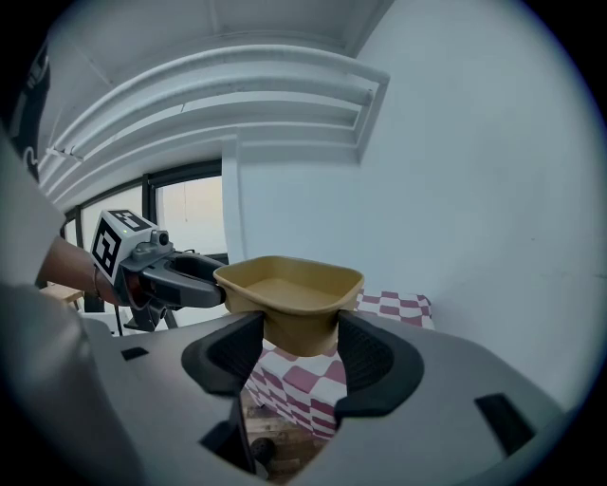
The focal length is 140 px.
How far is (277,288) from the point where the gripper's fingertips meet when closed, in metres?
0.057

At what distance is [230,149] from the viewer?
32.79 inches

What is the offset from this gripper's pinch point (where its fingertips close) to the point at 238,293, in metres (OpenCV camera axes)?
(-0.049, -0.007, 0.008)

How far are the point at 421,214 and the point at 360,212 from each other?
541 millimetres

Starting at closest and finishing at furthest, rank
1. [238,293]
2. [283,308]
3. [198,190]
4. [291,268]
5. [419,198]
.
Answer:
[283,308]
[238,293]
[291,268]
[419,198]
[198,190]

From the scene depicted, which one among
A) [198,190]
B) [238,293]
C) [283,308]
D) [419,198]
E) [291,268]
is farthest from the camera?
[198,190]

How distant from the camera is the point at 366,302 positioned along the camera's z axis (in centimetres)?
61.4

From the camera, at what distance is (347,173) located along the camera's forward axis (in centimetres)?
106.4

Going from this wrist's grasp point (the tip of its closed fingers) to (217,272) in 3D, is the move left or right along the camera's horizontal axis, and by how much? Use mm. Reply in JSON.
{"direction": "left", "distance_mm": 83}

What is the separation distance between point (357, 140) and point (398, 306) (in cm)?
123.9

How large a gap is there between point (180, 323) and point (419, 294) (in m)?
2.018

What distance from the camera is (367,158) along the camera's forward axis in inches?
37.17

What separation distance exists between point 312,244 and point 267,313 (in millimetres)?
961

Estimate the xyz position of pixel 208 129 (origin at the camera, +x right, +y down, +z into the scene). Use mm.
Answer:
(-719, -843, 805)

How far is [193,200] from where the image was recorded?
3.507 feet

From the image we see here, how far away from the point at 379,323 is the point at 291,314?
0.053 meters

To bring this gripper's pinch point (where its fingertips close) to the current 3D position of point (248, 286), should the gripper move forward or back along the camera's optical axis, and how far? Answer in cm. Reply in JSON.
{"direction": "forward", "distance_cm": 5.4}

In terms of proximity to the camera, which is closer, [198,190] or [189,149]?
[189,149]

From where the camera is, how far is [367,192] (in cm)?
102.0

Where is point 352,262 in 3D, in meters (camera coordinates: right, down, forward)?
(0.406, 0.180, 1.137)

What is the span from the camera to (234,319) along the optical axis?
76 mm

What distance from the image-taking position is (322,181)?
1029 millimetres

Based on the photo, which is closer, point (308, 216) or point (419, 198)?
point (419, 198)

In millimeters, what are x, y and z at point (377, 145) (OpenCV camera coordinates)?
(511, -648, 808)

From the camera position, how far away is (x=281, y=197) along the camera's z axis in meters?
0.977

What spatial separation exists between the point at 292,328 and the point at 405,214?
0.870m

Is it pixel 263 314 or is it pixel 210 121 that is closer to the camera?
pixel 263 314
